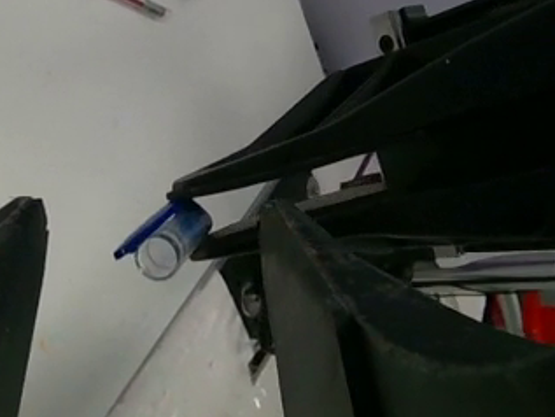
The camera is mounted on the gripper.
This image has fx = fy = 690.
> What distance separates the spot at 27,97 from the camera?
379 mm
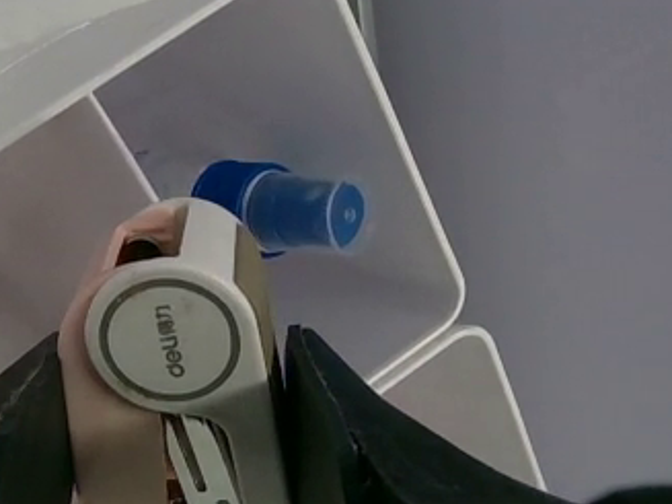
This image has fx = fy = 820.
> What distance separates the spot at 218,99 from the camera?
190 mm
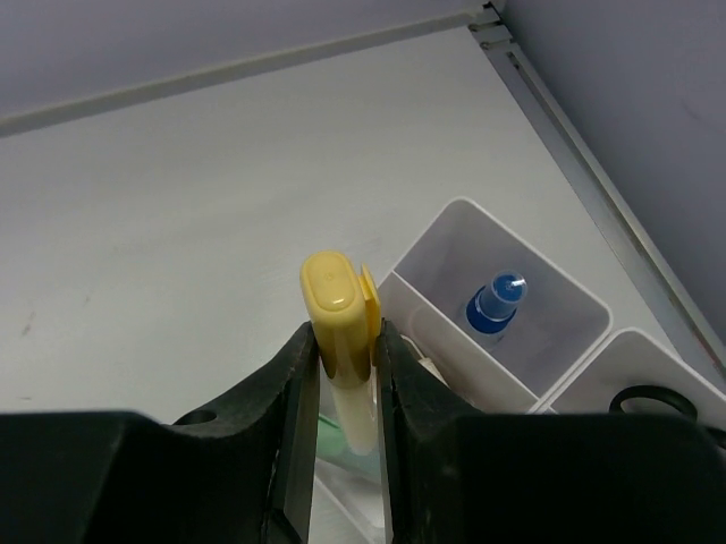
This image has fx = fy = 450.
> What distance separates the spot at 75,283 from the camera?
343 mm
